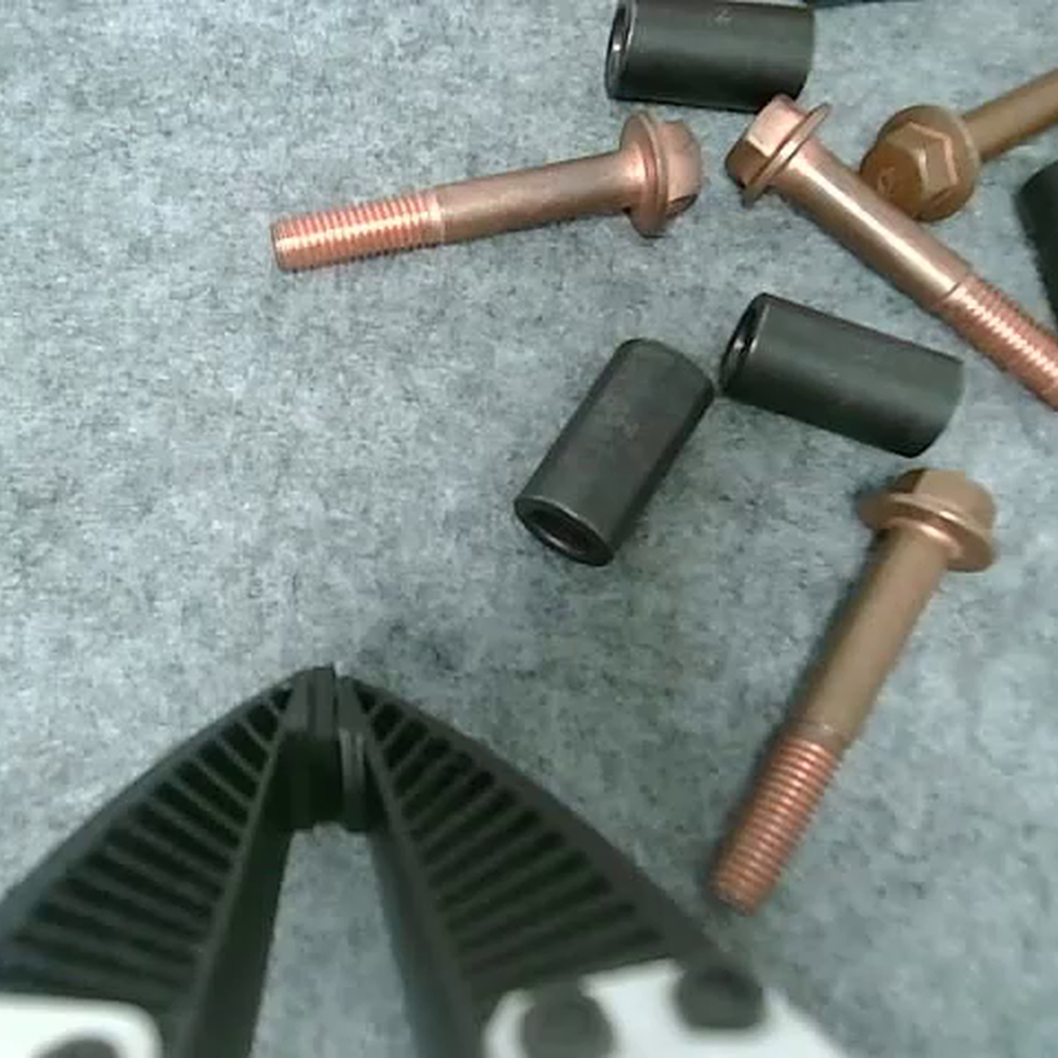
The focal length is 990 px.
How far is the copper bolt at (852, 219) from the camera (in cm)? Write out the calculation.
Actual size ≈ 6.3 cm
Opposite edges: (754, 123), (1007, 372)
Apparent size = √((1007 - 754)² + (372 - 123)²) = 355 px
Distance from the camera = focal length × actual size / apparent size = 990 × 6.3 / 355 = 17.6 cm
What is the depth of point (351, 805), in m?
0.118
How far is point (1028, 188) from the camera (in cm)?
18.2
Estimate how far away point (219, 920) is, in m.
0.084
